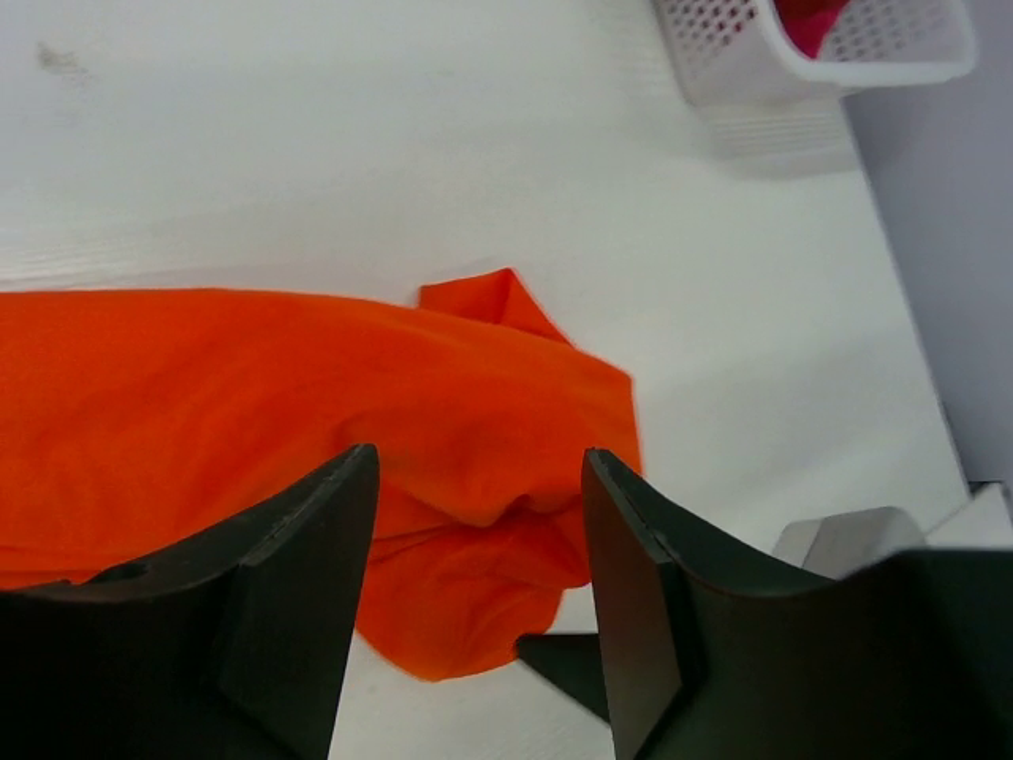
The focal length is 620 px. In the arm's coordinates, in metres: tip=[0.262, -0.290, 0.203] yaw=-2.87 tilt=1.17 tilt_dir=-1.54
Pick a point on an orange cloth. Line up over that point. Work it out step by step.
Orange cloth: pixel (160, 410)
Going straight down, the gripper lands at: (310, 496)
Gap right in the picture: about -0.070 m
Gap up in the picture: about 0.029 m
Picture right, in the arm's axes = (cos(yaw), sin(yaw)) = (cos(-2.87), sin(-2.87)) = (-0.963, -0.268)
Picture up, in the arm's axes = (-sin(yaw), cos(yaw)) = (0.268, -0.963)
Move = gap right * picture right + gap up * picture up = -0.070 * (-0.963, -0.268) + 0.029 * (0.268, -0.963) = (0.075, -0.009) m
Goal = tip + move = (0.262, -0.290) + (0.075, -0.009) = (0.337, -0.299) m
Distance to move = sqrt(0.075^2 + (-0.009)^2) = 0.076 m
Lined up before the move (within 0.02 m)? 0.076 >= 0.02, so no
